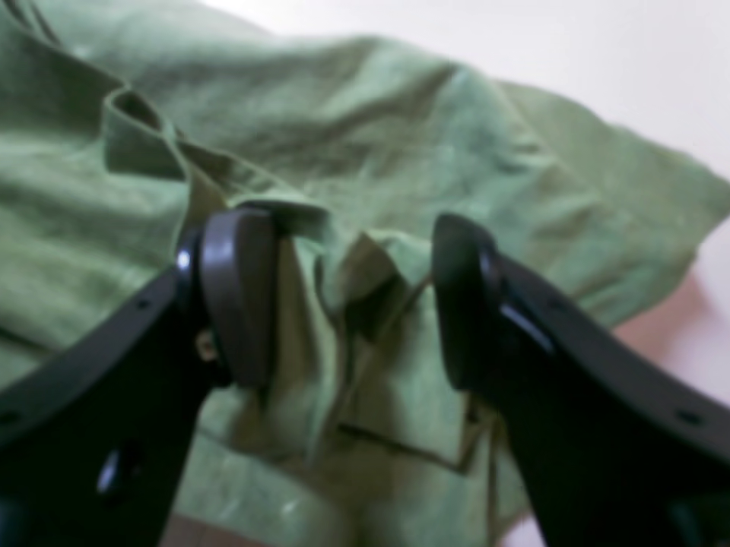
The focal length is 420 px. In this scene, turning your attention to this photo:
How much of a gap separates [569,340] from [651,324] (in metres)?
0.116

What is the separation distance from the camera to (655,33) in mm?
147

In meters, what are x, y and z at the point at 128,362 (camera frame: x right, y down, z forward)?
(-0.038, 0.014, 0.066)

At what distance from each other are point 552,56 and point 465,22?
0.107 feet

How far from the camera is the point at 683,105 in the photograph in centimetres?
15.0

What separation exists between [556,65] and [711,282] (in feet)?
0.321

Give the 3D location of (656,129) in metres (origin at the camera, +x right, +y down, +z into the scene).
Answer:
(0.104, -0.051, 0.150)

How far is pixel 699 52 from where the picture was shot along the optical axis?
0.488ft

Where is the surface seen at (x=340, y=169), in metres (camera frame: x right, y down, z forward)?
(-0.007, -0.029, 0.116)

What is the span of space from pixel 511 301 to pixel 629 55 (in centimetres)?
12.4

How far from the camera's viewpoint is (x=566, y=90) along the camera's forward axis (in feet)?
0.485

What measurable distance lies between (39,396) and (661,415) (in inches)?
3.23

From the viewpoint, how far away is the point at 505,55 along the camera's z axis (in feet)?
0.477

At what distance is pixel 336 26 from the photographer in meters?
0.142

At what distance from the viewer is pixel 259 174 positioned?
0.380 feet

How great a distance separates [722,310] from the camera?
15.8 centimetres

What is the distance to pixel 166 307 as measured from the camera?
7.8cm

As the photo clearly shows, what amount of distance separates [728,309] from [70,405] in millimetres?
204
